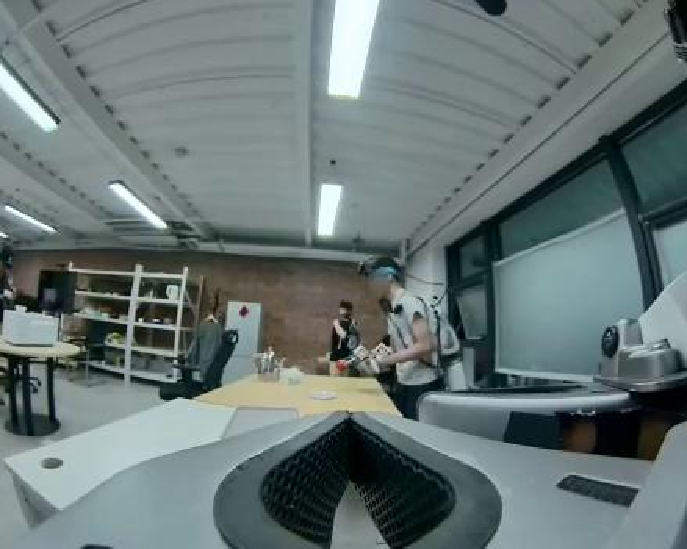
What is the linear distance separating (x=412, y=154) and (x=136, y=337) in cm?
516.8

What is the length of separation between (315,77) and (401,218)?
92.64 inches

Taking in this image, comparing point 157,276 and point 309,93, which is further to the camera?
point 157,276

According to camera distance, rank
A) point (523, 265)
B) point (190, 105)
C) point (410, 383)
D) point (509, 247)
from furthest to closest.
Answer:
point (509, 247)
point (523, 265)
point (190, 105)
point (410, 383)

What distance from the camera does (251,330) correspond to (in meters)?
3.384

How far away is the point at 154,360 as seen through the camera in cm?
339.7

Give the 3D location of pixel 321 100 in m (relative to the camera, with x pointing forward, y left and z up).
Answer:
(1.669, 0.174, 1.381)

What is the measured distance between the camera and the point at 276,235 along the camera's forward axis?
433.4 centimetres

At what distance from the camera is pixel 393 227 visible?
3810 mm

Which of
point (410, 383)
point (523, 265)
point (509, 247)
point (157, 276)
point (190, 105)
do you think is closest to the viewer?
point (410, 383)

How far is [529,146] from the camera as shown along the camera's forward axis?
155.4 cm

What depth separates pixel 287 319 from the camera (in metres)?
4.084

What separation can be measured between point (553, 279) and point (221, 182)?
3769mm

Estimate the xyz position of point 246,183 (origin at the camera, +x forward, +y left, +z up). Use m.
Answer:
(2.771, 1.202, 1.147)

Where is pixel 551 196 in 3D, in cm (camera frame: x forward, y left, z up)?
(183.7, -202.6, 81.4)

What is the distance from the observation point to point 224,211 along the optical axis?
348.2 centimetres

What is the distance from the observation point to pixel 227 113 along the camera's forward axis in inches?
68.29

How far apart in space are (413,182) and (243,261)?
3218 millimetres

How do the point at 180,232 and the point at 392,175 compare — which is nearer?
the point at 392,175

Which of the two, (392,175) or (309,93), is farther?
(392,175)

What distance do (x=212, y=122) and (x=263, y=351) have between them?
3427mm

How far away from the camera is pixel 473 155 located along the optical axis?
6.751ft

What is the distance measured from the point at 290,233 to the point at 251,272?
39.97 inches
